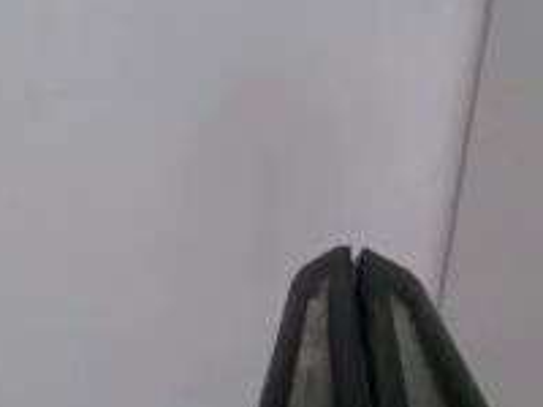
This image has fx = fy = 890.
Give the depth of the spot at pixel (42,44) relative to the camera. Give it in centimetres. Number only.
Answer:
50.3
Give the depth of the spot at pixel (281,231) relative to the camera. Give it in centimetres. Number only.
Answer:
59.0
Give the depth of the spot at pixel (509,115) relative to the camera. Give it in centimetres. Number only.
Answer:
48.2
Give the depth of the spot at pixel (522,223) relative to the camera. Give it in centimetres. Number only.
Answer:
46.9
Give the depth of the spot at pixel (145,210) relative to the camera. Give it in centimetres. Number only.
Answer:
57.0
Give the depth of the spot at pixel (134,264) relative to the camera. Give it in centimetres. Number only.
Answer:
59.2
